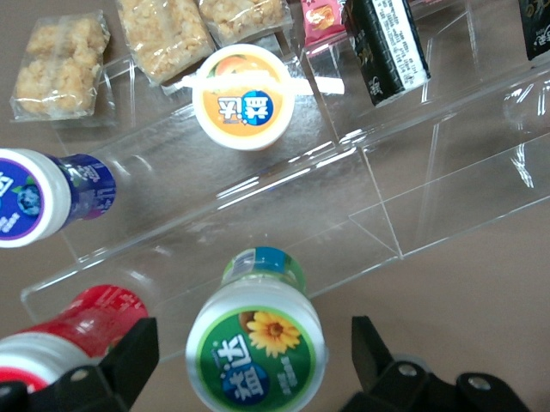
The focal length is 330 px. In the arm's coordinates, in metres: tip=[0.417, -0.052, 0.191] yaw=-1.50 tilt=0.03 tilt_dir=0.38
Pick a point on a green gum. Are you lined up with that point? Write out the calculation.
Green gum: pixel (257, 347)
Where the gripper would land: (258, 320)
Gap right in the picture ≈ 0.002 m
Gap up in the picture ≈ 0.004 m
Picture right, in the arm's axes = (cos(yaw), sin(yaw)) = (cos(-1.50), sin(-1.50)) = (0.071, -0.997)
Picture up, in the arm's axes = (-sin(yaw), cos(yaw)) = (0.997, 0.071)
Move = gap right × picture right + gap up × picture up = 0.002 × (0.071, -0.997) + 0.004 × (0.997, 0.071) = (0.004, -0.002) m
Goal = tip + move = (0.417, -0.052) + (0.004, -0.002) = (0.421, -0.054) m
Distance to move = √(0.004² + (-0.002)²) = 0.004 m
Lined up (within 0.02 m)? 0.004 < 0.02, so yes
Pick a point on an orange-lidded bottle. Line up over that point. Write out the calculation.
Orange-lidded bottle: pixel (242, 96)
Where the gripper would land: (258, 320)
Gap right in the picture ≈ -0.007 m
Gap up in the picture ≈ 0.109 m
Picture right, in the arm's axes = (cos(yaw), sin(yaw)) = (cos(-1.50), sin(-1.50)) = (0.071, -0.997)
Picture up, in the arm's axes = (-sin(yaw), cos(yaw)) = (0.997, 0.071)
Move = gap right × picture right + gap up × picture up = -0.007 × (0.071, -0.997) + 0.109 × (0.997, 0.071) = (0.108, 0.015) m
Goal = tip + move = (0.417, -0.052) + (0.108, 0.015) = (0.525, -0.037) m
Distance to move = √(0.108² + 0.015²) = 0.109 m
Already lined up (within 0.02 m)? 0.109 ≥ 0.02, so no
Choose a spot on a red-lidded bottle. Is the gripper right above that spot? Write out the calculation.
Red-lidded bottle: pixel (77, 330)
Where the gripper would land: (258, 320)
Gap right in the picture ≈ -0.082 m
Gap up in the picture ≈ -0.002 m
Picture right, in the arm's axes = (cos(yaw), sin(yaw)) = (cos(-1.50), sin(-1.50)) = (0.071, -0.997)
Picture up, in the arm's axes = (-sin(yaw), cos(yaw)) = (0.997, 0.071)
Move = gap right × picture right + gap up × picture up = -0.082 × (0.071, -0.997) + (-0.002) × (0.997, 0.071) = (-0.008, 0.082) m
Goal = tip + move = (0.417, -0.052) + (-0.008, 0.082) = (0.409, 0.030) m
Distance to move = √((-0.008)² + 0.082²) = 0.082 m
Lined up (within 0.02 m)? 0.082 ≥ 0.02, so no
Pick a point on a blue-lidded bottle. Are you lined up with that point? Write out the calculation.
Blue-lidded bottle: pixel (34, 197)
Where the gripper would land: (258, 320)
Gap right in the picture ≈ -0.122 m
Gap up in the picture ≈ 0.058 m
Picture right, in the arm's axes = (cos(yaw), sin(yaw)) = (cos(-1.50), sin(-1.50)) = (0.071, -0.997)
Picture up, in the arm's axes = (-sin(yaw), cos(yaw)) = (0.997, 0.071)
Move = gap right × picture right + gap up × picture up = -0.122 × (0.071, -0.997) + 0.058 × (0.997, 0.071) = (0.049, 0.126) m
Goal = tip + move = (0.417, -0.052) + (0.049, 0.126) = (0.466, 0.074) m
Distance to move = √(0.049² + 0.126²) = 0.135 m
Lined up (within 0.02 m)? 0.135 ≥ 0.02, so no
